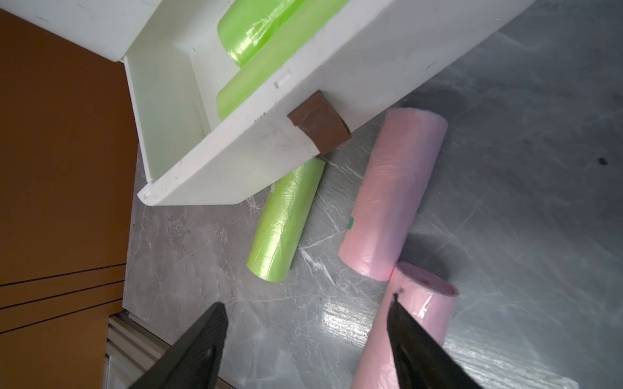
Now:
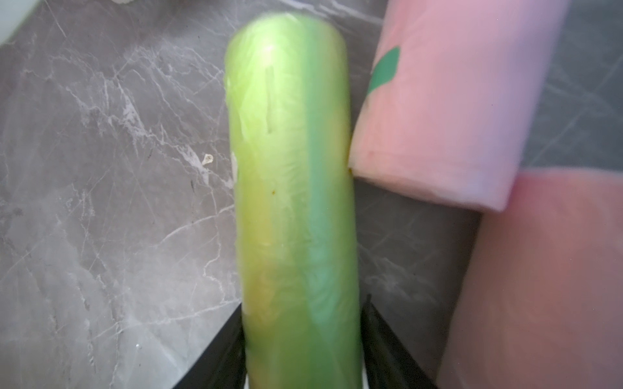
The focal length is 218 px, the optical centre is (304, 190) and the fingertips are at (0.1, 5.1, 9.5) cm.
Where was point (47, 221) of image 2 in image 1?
[203, 239]
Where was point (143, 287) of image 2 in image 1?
[247, 282]
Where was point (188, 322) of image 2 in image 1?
[267, 304]
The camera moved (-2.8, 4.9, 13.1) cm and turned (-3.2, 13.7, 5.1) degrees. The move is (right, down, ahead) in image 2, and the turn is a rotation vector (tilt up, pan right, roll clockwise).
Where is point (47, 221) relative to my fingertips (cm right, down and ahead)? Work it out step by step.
Match in image 1: (203, 239)
Lens distortion: small
With the camera's turn undone = (203, 239) rotated by (3.2, -13.7, -5.1) degrees = (138, 245)
Parallax in x = 138 − 47 = 91 px
Pixels from centre = 138 − 304 = -166 px
Depth = (focal length × move right − pixels from centre × move ahead) / parallax = (218 × (-2.8) − (-166) × 13.1) / 91 = (-610.4 − (-2174.6)) / 91 = 1564.2 / 91 = 17.2 cm
Right of the camera = (x − centre x) × depth / focal length = (47 − 304) × 17.2 / 218 = -20.3 cm
Down from the camera = (y − centre y) × depth / focal length = (221 − 190) × 17.2 / 218 = 2.4 cm
Offset = (right, down, depth) − fingertips = (-20.3, 2.4, 17.2) − (0.1, 5.1, 9.5) = (-20.4, -2.7, 7.7) cm
Between the fingers? no
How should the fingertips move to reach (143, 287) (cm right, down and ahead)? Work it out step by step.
Match in image 1: (247, 282)
Lens distortion: small
With the camera's turn undone = (247, 282) rotated by (3.2, -13.7, -5.1) degrees = (198, 283)
Parallax in x = 198 − 143 = 55 px
Pixels from centre = 198 − 304 = -106 px
Depth = (focal length × move right − pixels from centre × move ahead) / parallax = (218 × (-2.8) − (-106) × 13.1) / 55 = (-610.4 − (-1388.6)) / 55 = 778.2 / 55 = 14.1 cm
Right of the camera ≈ -10.4 cm
Down from the camera ≈ 5.9 cm
Offset = (right, down, depth) − fingertips = (-10.4, 5.9, 14.1) − (0.1, 5.1, 9.5) = (-10.5, 0.8, 4.6) cm
Between the fingers? no
